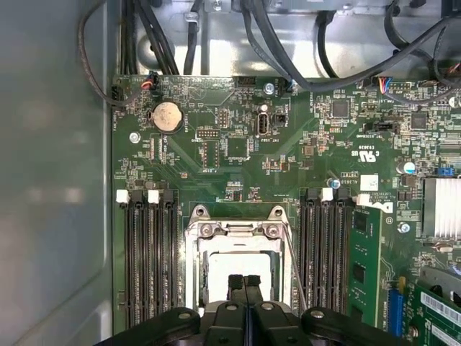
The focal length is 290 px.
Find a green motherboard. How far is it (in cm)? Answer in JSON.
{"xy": [239, 147], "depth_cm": 20.3}
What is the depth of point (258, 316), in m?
0.106
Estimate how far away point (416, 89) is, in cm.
20.5
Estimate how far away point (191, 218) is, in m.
0.203
